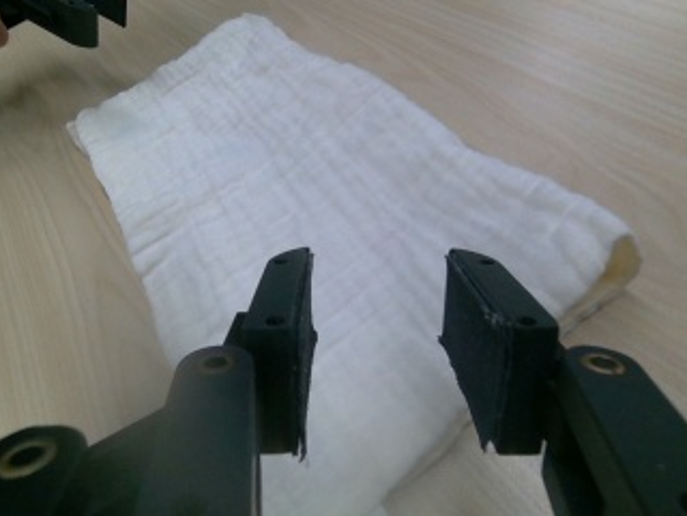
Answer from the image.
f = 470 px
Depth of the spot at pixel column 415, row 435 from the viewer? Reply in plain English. Roughly 0.139 m from the viewpoint.
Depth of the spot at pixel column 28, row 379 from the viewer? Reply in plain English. Roughly 0.188 m from the viewpoint.
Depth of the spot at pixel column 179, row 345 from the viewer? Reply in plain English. Roughly 0.180 m from the viewpoint.
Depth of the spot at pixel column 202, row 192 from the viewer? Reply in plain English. Roughly 0.230 m from the viewpoint.
